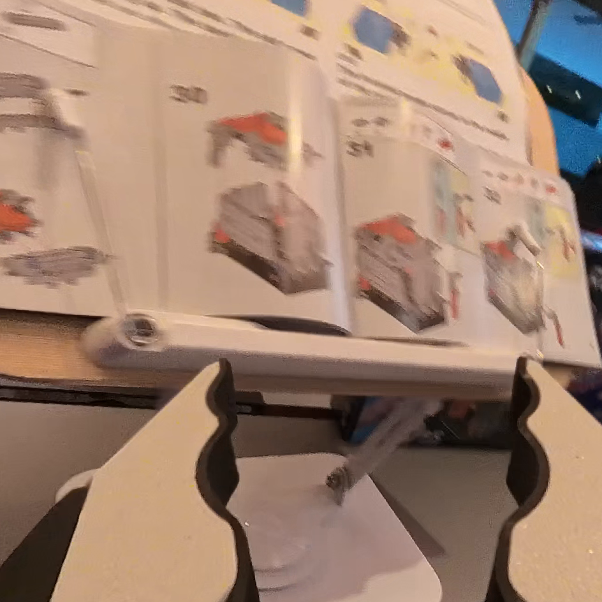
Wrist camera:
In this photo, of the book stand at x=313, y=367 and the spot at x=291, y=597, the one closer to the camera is the book stand at x=313, y=367.
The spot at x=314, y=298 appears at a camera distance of 21.5 centimeters.
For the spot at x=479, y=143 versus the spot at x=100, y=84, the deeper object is the spot at x=479, y=143.
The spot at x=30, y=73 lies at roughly 22.0 centimeters from the camera.
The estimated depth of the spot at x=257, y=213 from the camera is 22.2 centimeters.
